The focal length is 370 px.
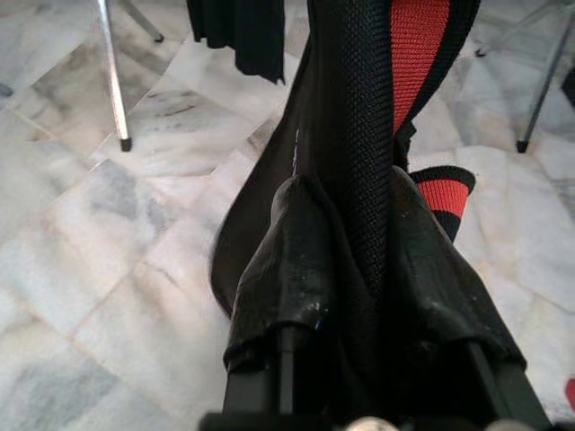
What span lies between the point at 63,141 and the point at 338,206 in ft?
3.470

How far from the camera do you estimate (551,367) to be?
72.7 centimetres

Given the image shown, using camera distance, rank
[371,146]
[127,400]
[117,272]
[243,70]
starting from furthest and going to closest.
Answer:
[243,70] → [117,272] → [127,400] → [371,146]

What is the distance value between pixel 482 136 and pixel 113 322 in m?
1.025

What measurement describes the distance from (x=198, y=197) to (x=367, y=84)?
0.832m

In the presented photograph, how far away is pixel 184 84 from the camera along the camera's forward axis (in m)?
1.048

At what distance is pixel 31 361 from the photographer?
0.674 metres

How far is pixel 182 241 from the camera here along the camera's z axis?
2.650 ft

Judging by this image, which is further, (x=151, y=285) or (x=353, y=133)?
(x=151, y=285)

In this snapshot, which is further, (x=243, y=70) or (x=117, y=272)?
(x=243, y=70)

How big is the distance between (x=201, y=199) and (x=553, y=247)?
33.06 inches

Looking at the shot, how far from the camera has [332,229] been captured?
61 mm

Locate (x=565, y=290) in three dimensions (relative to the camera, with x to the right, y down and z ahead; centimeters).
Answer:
(62.4, 17.6, 80.4)

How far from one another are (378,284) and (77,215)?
0.914 meters

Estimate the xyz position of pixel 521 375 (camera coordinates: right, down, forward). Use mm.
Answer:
(44, 31, 67)

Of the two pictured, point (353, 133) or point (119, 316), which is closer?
point (353, 133)

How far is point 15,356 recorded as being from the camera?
0.676 m

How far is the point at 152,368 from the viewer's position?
67.5 cm

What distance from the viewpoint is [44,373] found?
0.664 m

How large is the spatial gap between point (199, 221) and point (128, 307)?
0.232 meters

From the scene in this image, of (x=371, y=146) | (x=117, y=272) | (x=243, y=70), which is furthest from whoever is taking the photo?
(x=243, y=70)

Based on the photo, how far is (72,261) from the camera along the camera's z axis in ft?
2.542

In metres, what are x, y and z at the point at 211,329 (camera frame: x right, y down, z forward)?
(-0.147, 0.234, 0.715)
